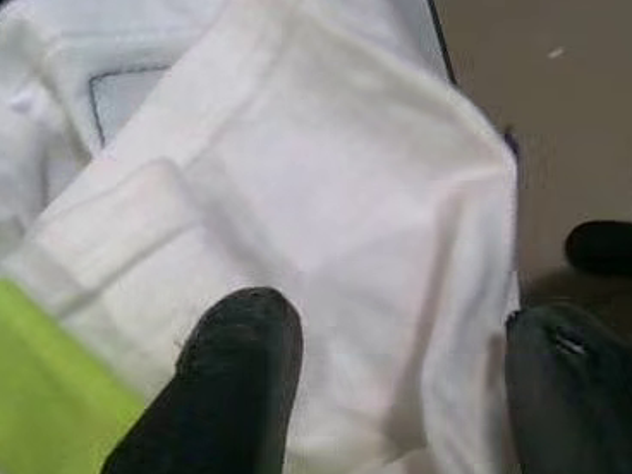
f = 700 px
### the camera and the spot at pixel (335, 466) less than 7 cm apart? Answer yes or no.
No.

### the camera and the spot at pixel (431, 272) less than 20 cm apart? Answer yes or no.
Yes.

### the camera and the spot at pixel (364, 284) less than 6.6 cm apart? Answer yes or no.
No.

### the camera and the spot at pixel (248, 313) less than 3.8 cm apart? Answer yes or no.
No.

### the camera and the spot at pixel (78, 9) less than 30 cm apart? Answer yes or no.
Yes.

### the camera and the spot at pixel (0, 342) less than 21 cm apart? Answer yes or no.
Yes.

